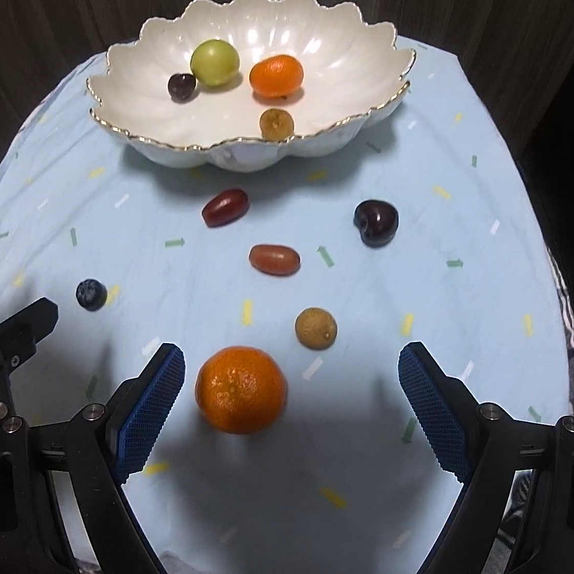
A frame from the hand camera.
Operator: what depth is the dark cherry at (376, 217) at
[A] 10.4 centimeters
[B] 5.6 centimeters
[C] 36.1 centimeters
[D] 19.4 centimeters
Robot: D
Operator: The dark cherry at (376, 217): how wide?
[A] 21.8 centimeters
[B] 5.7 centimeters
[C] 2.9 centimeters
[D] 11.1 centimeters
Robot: C
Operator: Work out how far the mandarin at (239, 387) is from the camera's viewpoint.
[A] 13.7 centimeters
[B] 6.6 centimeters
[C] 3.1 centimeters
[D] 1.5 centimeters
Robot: A
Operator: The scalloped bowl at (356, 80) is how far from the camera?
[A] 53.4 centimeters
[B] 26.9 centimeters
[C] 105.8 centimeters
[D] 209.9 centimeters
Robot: B
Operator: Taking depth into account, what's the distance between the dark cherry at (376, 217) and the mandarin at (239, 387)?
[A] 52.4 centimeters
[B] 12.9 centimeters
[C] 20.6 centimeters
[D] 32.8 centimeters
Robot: B
